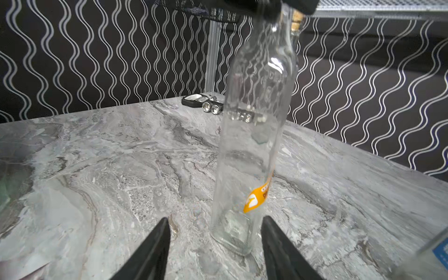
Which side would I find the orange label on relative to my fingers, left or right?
right

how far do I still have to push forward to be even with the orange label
~1.9 inches

